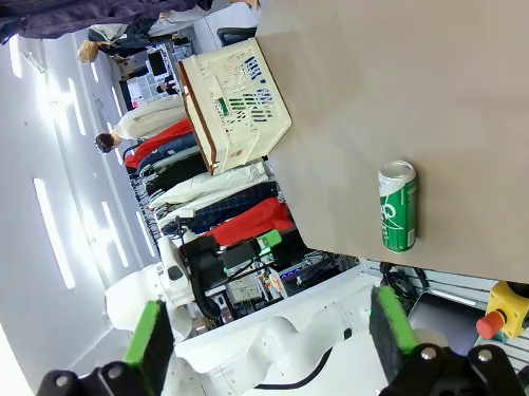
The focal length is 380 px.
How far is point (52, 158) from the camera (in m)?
3.90
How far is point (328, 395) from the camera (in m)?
1.77
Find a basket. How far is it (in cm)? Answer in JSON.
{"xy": [238, 113], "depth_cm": 88.1}
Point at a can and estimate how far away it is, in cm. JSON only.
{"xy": [397, 176], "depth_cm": 52.0}
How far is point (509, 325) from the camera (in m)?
0.50
